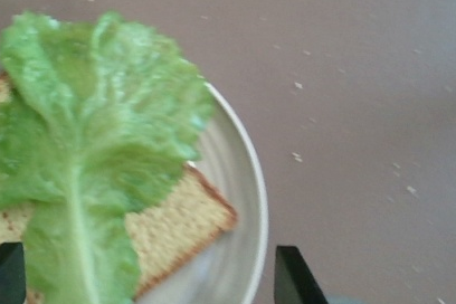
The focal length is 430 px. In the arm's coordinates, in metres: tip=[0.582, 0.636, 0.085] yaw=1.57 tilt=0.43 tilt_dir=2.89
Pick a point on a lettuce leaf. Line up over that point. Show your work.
Lettuce leaf: pixel (101, 123)
Spot straight below the gripper: (147, 248)
Error right in the picture ≈ -0.023 m
Error up in the picture ≈ 0.060 m
Picture right, in the arm's axes = (cos(yaw), sin(yaw)) = (cos(1.57), sin(1.57)) = (0.001, 1.000)
Picture up, in the arm's axes = (-sin(yaw), cos(yaw)) = (-1.000, 0.001)
Move = error right × picture right + error up × picture up = -0.023 × (0.001, 1.000) + 0.060 × (-1.000, 0.001) = (-0.060, -0.023) m
New position = tip + move = (0.582, 0.636) + (-0.060, -0.023) = (0.522, 0.613) m
Length of the move = √((-0.060)² + (-0.023)²) = 0.064 m
Lined up before moving (within 0.02 m)? 0.064 ≥ 0.02, so no
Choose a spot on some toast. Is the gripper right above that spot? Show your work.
Toast: pixel (170, 233)
Spot straight below the gripper: (147, 248)
Error right in the picture ≈ 0.012 m
Error up in the picture ≈ 0.008 m
Picture right, in the arm's axes = (cos(yaw), sin(yaw)) = (cos(1.57), sin(1.57)) = (0.001, 1.000)
Picture up, in the arm's axes = (-sin(yaw), cos(yaw)) = (-1.000, 0.001)
Move = error right × picture right + error up × picture up = 0.012 × (0.001, 1.000) + 0.008 × (-1.000, 0.001) = (-0.008, 0.012) m
New position = tip + move = (0.582, 0.636) + (-0.008, 0.012) = (0.574, 0.648) m
Length of the move = √((-0.008)² + 0.012²) = 0.014 m
Lined up (within 0.02 m)? 0.014 < 0.02, so yes
